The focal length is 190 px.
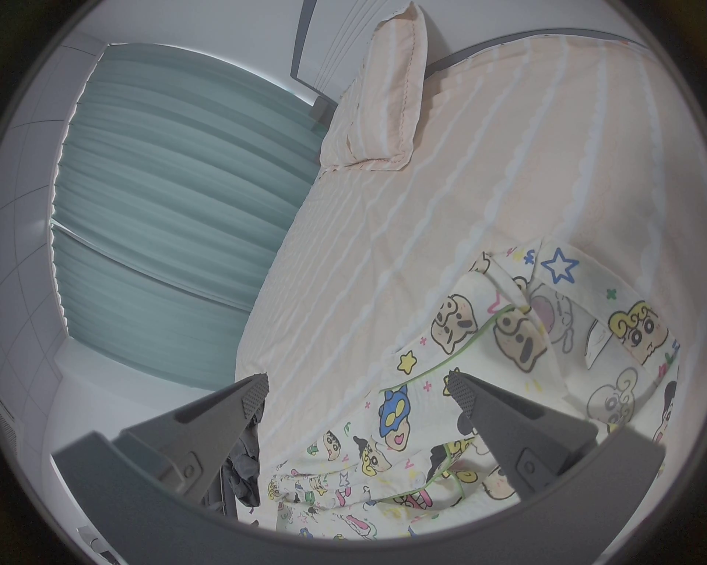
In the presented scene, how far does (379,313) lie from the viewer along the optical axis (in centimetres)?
25.0

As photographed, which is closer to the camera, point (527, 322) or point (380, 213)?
point (527, 322)

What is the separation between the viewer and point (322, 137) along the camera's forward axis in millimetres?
1207

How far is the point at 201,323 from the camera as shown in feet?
4.985

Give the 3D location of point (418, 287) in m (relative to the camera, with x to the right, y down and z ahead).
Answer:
(0.075, 0.006, 0.213)

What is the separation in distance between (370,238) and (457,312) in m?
0.220

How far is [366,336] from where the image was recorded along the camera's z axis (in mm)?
255

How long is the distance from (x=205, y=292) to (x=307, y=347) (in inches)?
62.58

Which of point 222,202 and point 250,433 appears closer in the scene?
point 250,433

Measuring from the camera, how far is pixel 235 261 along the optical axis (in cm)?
140.1

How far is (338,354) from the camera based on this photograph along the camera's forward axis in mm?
290

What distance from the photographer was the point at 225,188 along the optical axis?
3.698 feet

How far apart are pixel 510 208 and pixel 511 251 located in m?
0.061

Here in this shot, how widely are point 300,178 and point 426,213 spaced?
1357 millimetres

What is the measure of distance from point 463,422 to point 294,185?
1548mm

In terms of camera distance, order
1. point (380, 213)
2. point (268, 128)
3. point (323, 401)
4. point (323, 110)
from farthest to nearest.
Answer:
point (268, 128)
point (323, 110)
point (380, 213)
point (323, 401)

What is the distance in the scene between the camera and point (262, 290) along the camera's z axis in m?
1.204

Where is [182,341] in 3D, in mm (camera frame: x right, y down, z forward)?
(-1781, 614, 1510)

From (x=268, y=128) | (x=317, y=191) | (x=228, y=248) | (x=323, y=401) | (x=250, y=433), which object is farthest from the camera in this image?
(x=228, y=248)

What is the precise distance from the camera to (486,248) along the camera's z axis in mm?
157

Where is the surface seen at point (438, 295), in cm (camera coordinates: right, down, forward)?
(8.8, 1.3, 18.7)

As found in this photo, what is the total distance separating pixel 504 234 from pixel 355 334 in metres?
0.225
